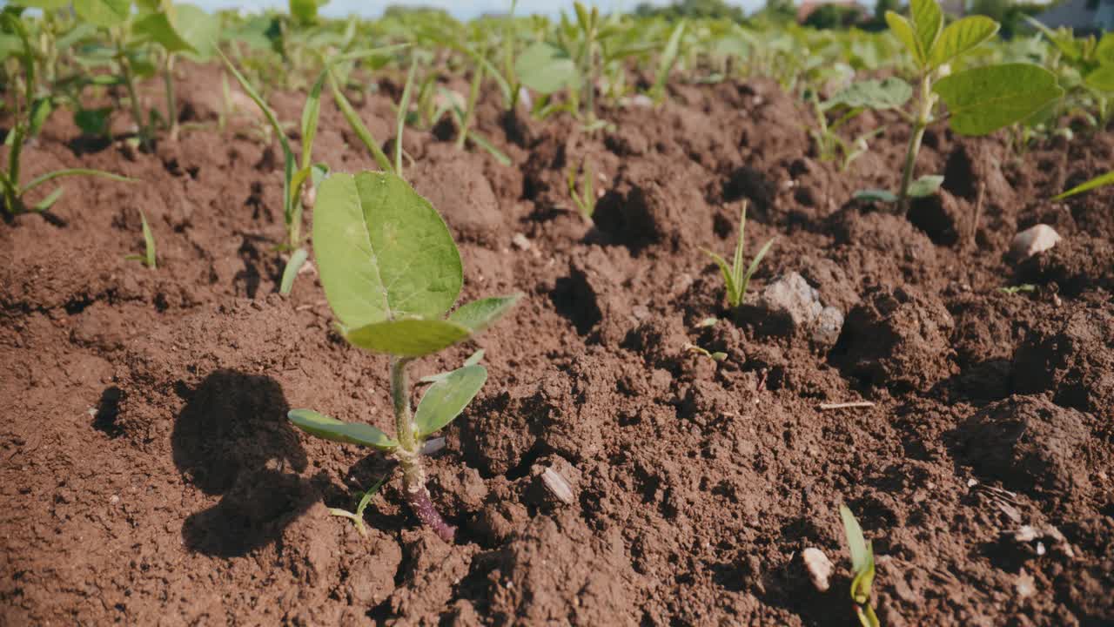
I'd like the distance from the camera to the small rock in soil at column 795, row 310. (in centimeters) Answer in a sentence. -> I'd estimate 33.5 centimeters.
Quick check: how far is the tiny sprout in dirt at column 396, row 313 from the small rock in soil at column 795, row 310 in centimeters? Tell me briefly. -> approx 17.2 centimeters
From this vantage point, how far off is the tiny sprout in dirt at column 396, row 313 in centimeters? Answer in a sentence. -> It's about 24.7 centimeters away.
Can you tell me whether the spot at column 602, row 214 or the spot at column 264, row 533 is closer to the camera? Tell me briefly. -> The spot at column 264, row 533, it seems.
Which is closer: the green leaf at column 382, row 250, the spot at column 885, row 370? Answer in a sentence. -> The green leaf at column 382, row 250 is the nearer one.
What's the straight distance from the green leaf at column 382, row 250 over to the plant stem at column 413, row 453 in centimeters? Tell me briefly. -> Somewhere around 6.5 centimeters.
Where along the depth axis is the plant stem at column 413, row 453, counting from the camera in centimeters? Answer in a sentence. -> The camera is 25.7 centimeters from the plant stem at column 413, row 453.
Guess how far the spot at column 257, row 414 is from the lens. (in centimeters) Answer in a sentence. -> It's roughly 29.6 centimeters from the lens.
